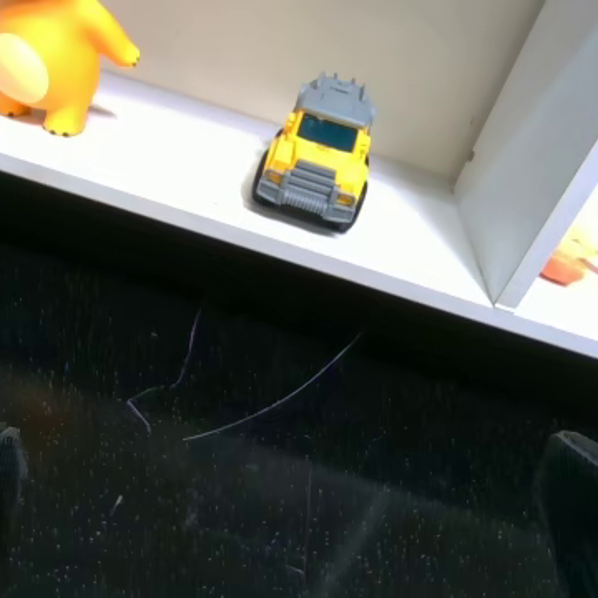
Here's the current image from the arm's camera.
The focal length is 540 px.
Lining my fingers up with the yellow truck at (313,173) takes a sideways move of 2.1 centimeters right.
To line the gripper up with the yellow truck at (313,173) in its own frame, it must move 0.5 centimeters up.
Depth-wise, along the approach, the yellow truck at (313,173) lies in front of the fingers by 22.2 centimeters.
